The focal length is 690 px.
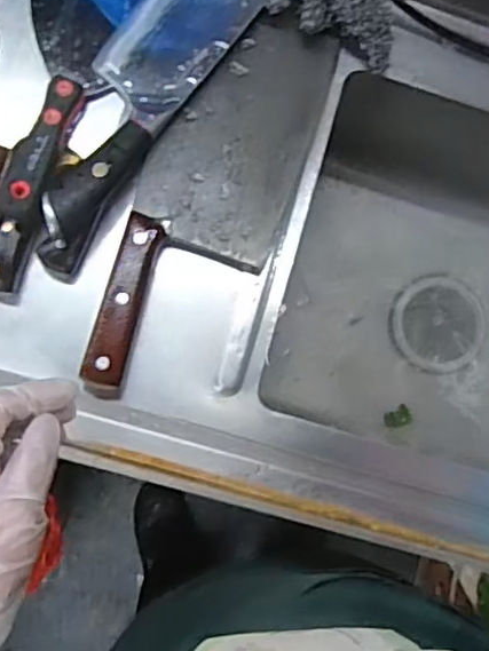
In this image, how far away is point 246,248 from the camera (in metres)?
0.565

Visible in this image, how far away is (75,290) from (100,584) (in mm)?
915

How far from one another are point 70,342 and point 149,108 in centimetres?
19.8

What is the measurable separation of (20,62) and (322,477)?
1.340 ft

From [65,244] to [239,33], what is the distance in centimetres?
22.7

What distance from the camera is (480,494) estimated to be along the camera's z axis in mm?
580

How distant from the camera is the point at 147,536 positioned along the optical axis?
1.281 metres

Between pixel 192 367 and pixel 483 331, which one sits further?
pixel 483 331

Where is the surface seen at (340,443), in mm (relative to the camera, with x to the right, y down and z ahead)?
(81, 99, 569)

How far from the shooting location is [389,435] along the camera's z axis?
77.0cm

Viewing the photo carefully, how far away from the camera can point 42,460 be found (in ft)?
1.245

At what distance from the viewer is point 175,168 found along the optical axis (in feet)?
1.859

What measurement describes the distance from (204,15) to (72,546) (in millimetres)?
1056

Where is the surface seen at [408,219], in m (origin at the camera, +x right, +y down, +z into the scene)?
(0.192, -0.124, 0.801)

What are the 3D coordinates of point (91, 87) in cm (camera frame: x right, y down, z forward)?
(-11.9, -18.6, 54.7)

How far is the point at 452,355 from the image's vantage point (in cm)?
79.1

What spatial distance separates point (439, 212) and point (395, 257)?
0.079m

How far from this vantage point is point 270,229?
56.9 centimetres

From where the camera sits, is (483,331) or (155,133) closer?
(155,133)

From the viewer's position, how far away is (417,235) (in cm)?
80.1

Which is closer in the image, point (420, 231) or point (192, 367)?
point (192, 367)
